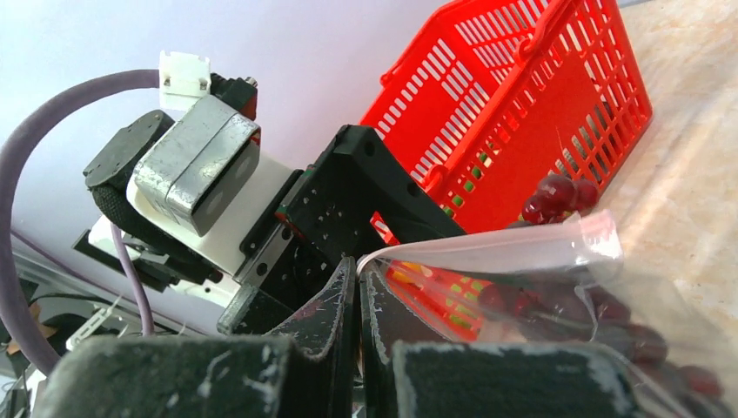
Question: how far behind the point at <477, 401>, depth-wise, is the point at <687, 169>?
Answer: 38.3 centimeters

Question: camera to the point at <96, 50> distance pls
Answer: 64.4 centimeters

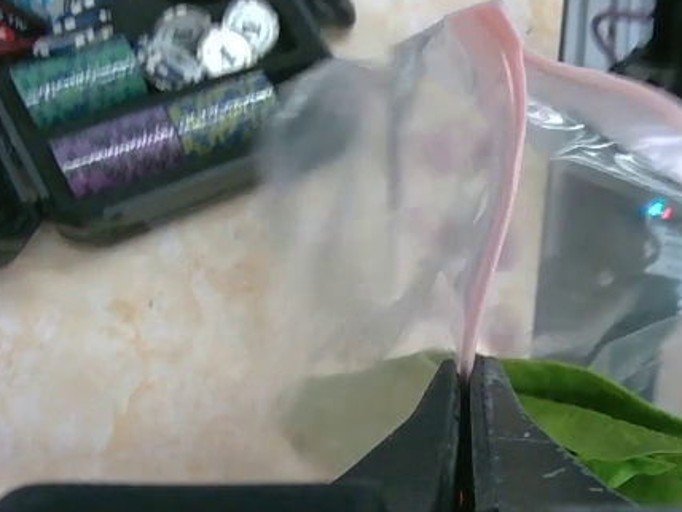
Question: how far behind the point at <536, 67>, depth-wise, is the point at <99, 389>?
Answer: 29.5 centimeters

Question: camera to the point at <195, 511> distance pls
Answer: 3.5 centimeters

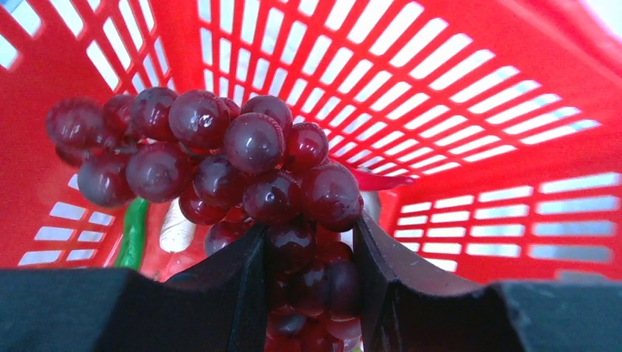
Question: camera to the point at <562, 136> distance pls
Answer: 20.1 centimeters

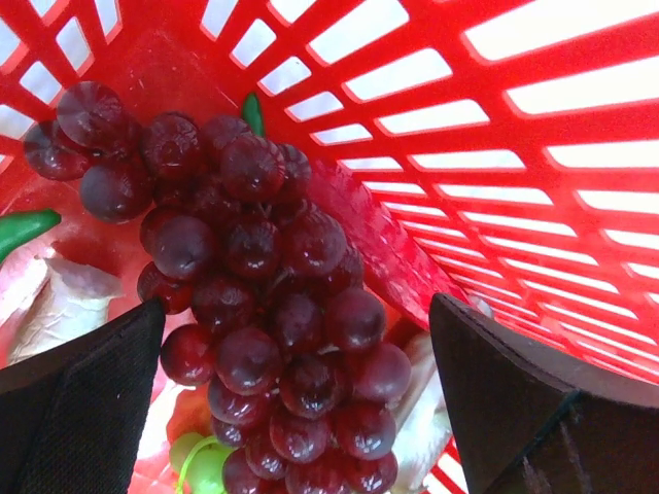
Question: camera to the point at <471, 51> distance pls
Answer: 8.9 centimeters

